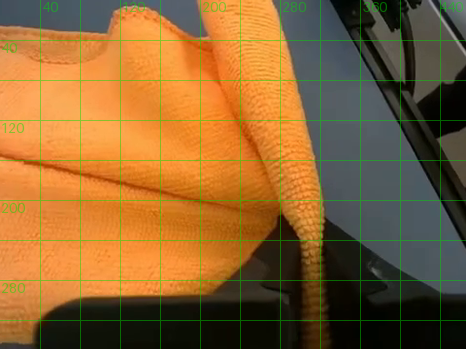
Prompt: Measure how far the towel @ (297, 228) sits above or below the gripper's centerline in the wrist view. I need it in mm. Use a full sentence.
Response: In the gripper's frame, the towel @ (297, 228) sits relative to its pointing line, up or down, at 10 mm up.

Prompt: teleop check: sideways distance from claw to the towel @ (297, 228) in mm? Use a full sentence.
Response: To line the gripper up with the towel @ (297, 228), it needs to move 4 mm to the left.

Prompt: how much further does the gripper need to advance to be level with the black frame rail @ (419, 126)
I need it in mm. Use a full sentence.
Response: Depth-wise, along the approach, the black frame rail @ (419, 126) lies in front of the fingers by 106 mm.

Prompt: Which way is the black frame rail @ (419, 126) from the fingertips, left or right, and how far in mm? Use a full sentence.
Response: The lateral move that lines the hand up with the black frame rail @ (419, 126) is 83 mm to the right.

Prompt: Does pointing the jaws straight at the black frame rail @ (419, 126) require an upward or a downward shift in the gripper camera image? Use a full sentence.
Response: In the wrist camera frame, the gripper points at the black frame rail @ (419, 126) by going up.

